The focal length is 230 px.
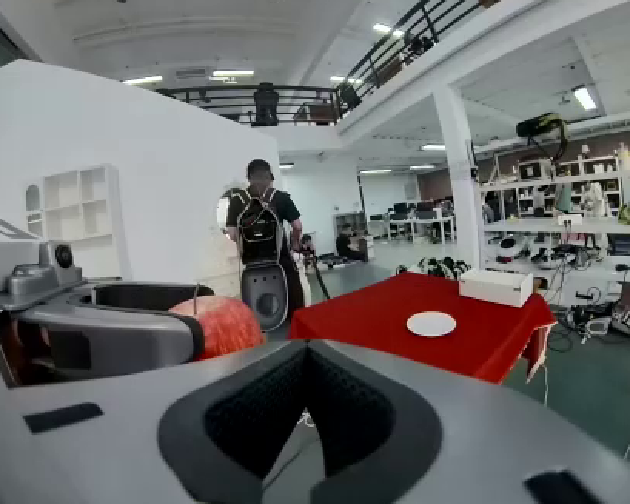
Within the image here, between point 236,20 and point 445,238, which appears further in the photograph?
point 445,238

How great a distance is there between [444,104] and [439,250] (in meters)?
3.846

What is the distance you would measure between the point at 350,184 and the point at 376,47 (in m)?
3.151

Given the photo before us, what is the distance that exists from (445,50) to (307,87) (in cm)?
285.6

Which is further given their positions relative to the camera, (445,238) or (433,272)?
(445,238)

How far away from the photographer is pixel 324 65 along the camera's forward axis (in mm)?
5803

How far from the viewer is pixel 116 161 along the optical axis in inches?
69.76

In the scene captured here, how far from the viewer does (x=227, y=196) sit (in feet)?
7.330

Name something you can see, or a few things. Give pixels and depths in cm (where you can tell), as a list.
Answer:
- apple (222, 322)
- plate (432, 322): 69.7 cm

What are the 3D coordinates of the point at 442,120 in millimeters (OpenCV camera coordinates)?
(1472, -1472, 2224)

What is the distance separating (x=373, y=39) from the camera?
4.747 m

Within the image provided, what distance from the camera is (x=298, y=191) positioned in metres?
5.195

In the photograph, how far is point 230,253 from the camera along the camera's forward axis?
89.44 inches

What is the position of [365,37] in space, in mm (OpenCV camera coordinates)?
(1376, -5656, 4673)

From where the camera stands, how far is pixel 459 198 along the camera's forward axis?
233.8cm

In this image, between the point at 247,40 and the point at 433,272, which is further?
the point at 247,40

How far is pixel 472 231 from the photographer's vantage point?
2297 millimetres

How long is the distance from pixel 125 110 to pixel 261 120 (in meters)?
2.612
